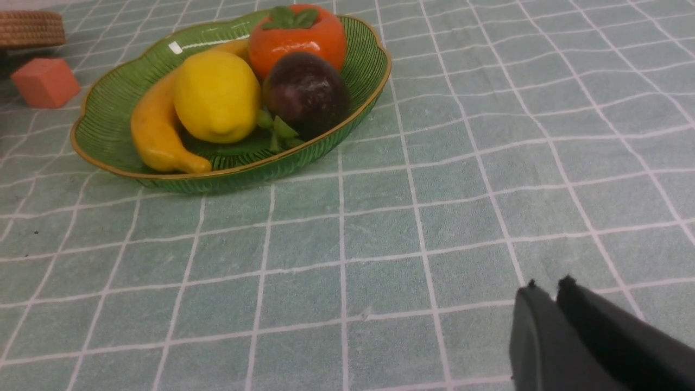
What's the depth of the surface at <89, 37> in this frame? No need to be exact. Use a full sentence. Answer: The image puts the surface at <89, 37> at a depth of 62 cm.
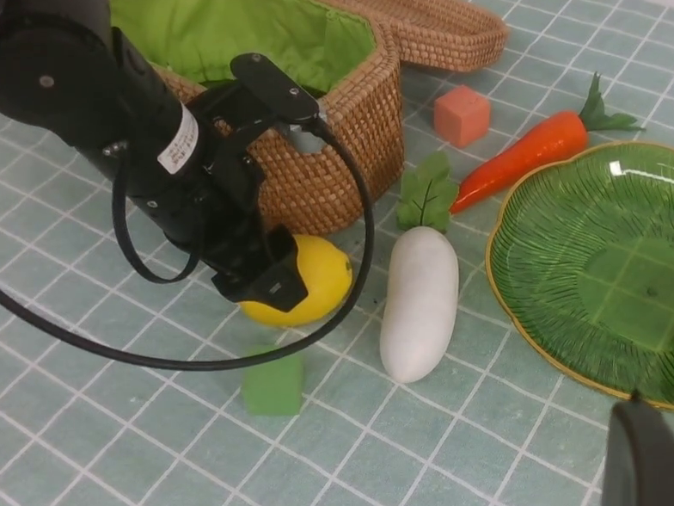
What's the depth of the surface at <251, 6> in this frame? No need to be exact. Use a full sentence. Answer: The image puts the surface at <251, 6> at a depth of 71 cm.
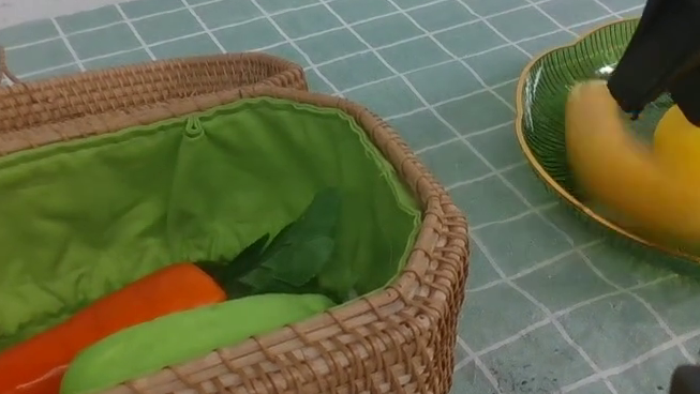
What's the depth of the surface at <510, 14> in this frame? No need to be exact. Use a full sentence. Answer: The image puts the surface at <510, 14> at a depth of 79 cm.
